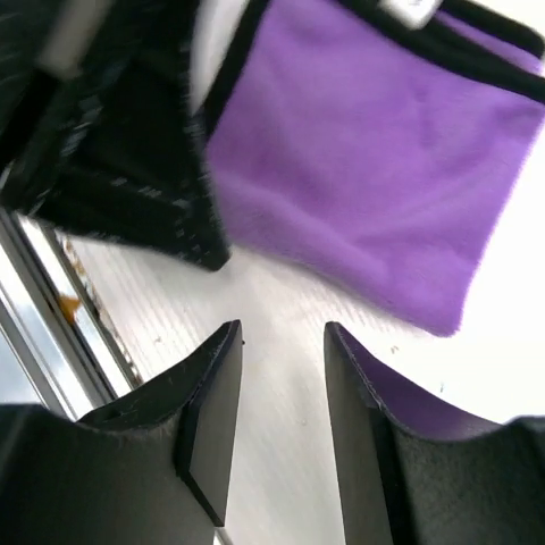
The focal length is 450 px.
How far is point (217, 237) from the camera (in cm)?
17.6
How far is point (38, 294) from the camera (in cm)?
20.6
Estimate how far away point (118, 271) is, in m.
0.210
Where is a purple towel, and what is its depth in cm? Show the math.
Position in the image: (371, 139)
Endpoints: (216, 80), (504, 201)
Size in the image = √((504 − 216)² + (201 − 80)²) = 312 px
Physical size ≈ 14.2 cm
Distance from the camera = focal length × physical size / size in the image = 450 × 14.2 / 312 = 20.5 cm
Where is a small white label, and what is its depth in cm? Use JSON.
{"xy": [411, 17], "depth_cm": 20.8}
